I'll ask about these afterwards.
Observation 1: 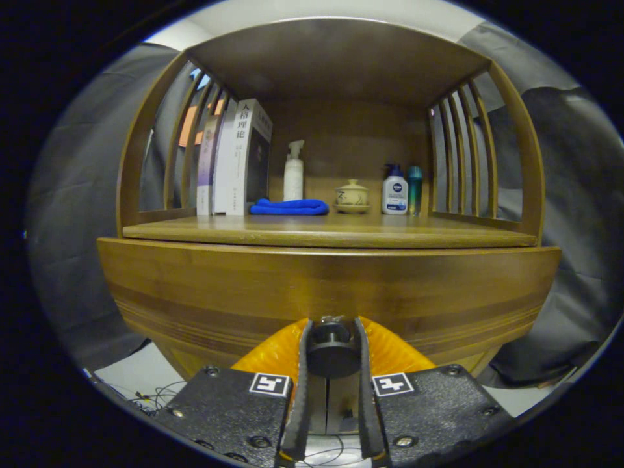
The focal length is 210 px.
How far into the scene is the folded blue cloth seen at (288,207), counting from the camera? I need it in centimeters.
37.6 cm

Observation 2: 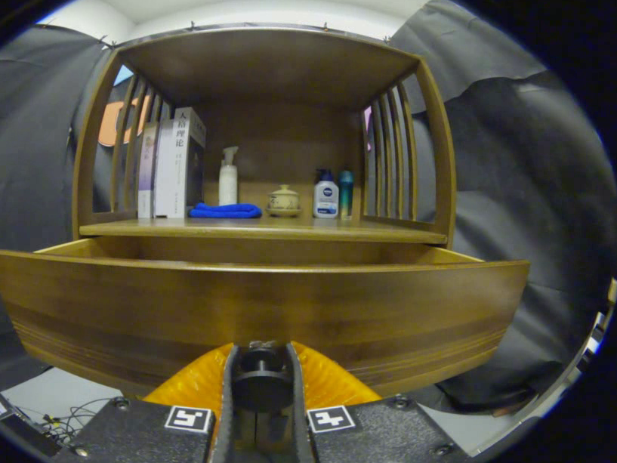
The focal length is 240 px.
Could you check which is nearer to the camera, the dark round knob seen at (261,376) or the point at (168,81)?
the dark round knob seen at (261,376)

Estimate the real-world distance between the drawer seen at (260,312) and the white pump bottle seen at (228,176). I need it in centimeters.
49.3 cm

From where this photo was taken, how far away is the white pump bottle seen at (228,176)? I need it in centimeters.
54.7 cm

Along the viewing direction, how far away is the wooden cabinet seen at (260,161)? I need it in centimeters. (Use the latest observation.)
60.4 cm

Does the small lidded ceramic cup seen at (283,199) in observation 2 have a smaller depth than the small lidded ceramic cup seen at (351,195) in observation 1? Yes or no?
no

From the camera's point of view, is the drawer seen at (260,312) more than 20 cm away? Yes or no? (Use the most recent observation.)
no

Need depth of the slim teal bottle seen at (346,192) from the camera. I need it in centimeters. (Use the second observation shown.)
63.1 cm

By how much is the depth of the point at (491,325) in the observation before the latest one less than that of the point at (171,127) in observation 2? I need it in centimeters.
26.8 cm

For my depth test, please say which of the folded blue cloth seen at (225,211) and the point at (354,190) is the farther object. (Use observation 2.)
the point at (354,190)

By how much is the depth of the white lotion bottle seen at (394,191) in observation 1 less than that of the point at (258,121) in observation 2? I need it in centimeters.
13.4 cm

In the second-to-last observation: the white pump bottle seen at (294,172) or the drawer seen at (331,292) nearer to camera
the drawer

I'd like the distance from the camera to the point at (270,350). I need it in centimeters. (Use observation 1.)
9.8 cm

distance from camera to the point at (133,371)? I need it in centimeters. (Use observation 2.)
11.3 cm

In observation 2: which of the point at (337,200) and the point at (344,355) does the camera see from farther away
the point at (337,200)

